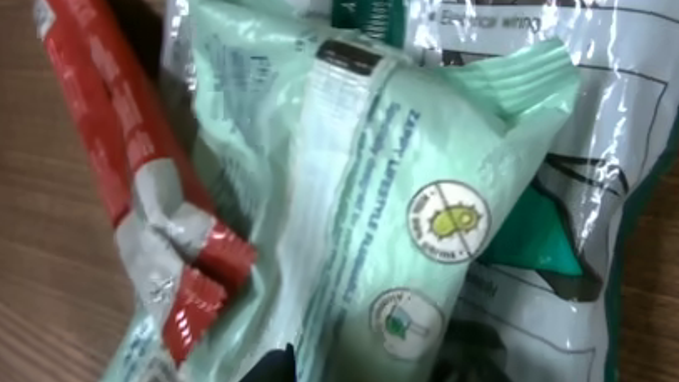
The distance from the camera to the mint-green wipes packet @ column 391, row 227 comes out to 87mm.
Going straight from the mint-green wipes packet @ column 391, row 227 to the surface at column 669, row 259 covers 59mm.
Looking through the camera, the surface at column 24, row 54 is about 207mm away.
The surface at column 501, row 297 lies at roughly 98mm from the camera.
